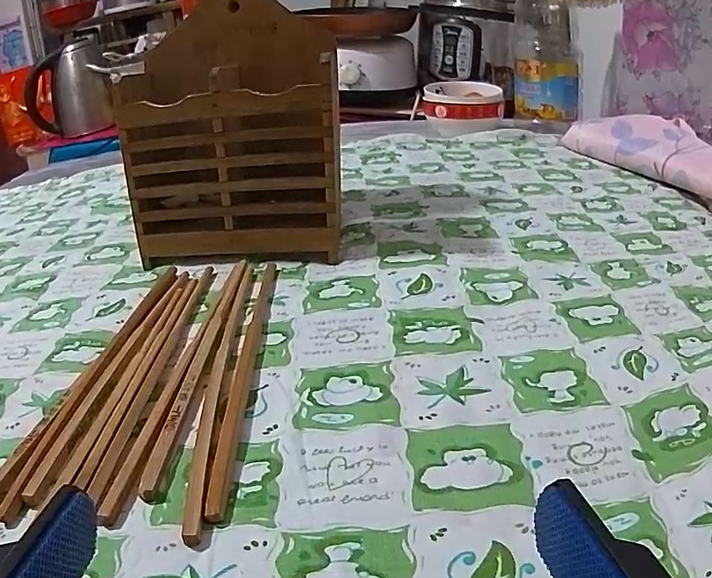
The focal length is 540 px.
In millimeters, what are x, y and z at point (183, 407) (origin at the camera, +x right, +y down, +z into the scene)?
(-73, 50, 216)

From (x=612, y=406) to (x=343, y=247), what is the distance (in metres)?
0.221

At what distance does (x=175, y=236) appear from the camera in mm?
354

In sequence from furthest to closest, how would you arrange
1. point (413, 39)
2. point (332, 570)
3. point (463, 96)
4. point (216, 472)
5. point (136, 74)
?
point (413, 39)
point (463, 96)
point (136, 74)
point (216, 472)
point (332, 570)

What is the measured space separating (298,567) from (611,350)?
0.185m

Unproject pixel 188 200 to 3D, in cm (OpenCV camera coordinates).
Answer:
(-11.2, -6.1, 34.8)

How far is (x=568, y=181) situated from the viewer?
523 millimetres

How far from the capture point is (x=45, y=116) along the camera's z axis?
1.061 m

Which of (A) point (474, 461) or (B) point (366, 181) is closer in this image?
(A) point (474, 461)

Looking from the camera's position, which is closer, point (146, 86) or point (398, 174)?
point (146, 86)

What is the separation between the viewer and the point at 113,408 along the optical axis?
0.215 metres

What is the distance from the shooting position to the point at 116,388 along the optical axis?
228 millimetres

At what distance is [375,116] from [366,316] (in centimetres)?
77.5

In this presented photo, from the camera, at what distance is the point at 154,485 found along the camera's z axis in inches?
6.90

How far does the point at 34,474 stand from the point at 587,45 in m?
0.992

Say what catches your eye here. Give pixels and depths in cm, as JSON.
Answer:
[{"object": "chopsticks", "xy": [148, 393], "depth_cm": 22.7}, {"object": "wooden holder", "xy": [232, 165], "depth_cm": 33.6}, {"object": "tablecloth", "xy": [402, 337], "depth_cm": 26.7}]

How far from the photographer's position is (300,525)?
165 mm

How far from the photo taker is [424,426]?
209 millimetres
